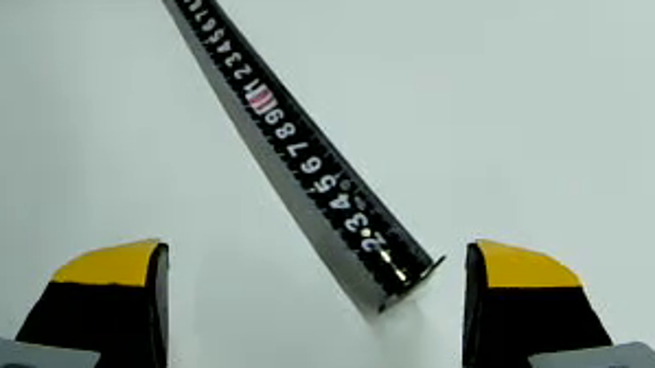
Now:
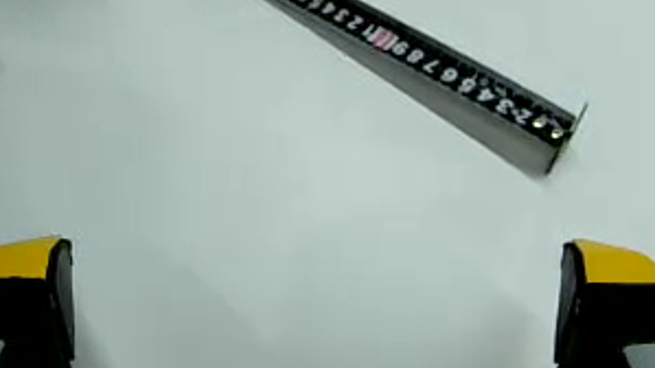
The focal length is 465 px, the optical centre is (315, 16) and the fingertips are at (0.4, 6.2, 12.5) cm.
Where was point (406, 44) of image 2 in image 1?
[282, 112]
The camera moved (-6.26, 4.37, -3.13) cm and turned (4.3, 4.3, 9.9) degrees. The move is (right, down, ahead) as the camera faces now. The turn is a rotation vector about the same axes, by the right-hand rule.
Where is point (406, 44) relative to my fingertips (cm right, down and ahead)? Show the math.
In image 1: (282, 112)
Lens distortion: small
Corrected for the turn = (282, 112) rotated by (-4.3, -4.3, -9.9) degrees = (266, 157)
Disparity in x = 266 - 406 = -140 px
Pixels from centre = 266 - 315 = -49 px
Depth = (focal length × move right - pixels from centre × move ahead) / disparity = (465 × (-6.26) - (-49) × (-3.13)) / (-140) = (-2910.9 - 153.37) / (-140) = -3064.27 / (-140) = 21.9 cm
Right of the camera = (x - centre x) × depth / focal length = (406 - 315) × 21.9 / 465 = 4.3 cm
Down from the camera = (y - centre y) × depth / focal length = (44 - 16) × 21.9 / 465 = 1.3 cm
From the fingertips = (right, down, depth) - fingertips = (4.3, 1.3, 21.9) - (0.4, 6.2, 12.5) = (3.9, -4.9, 9.4) cm
Between the fingers? no
